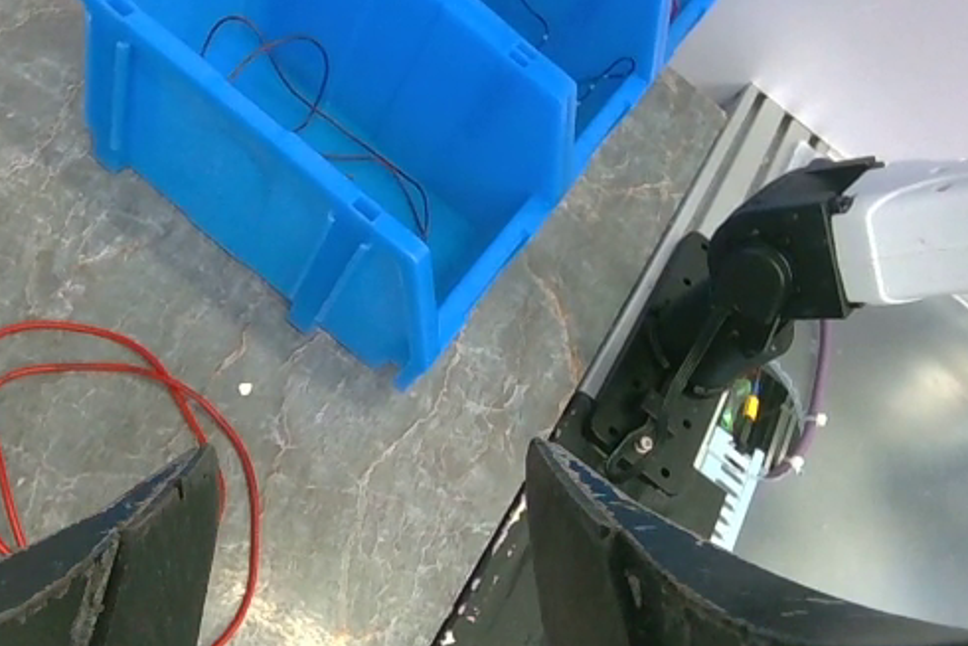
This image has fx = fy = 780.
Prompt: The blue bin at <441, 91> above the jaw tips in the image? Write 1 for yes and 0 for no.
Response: 1.

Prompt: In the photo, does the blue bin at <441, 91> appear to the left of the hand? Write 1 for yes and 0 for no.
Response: 0

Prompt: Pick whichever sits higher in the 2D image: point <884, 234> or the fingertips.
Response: Point <884, 234>.

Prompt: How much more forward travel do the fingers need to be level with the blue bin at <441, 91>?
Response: 31 cm.

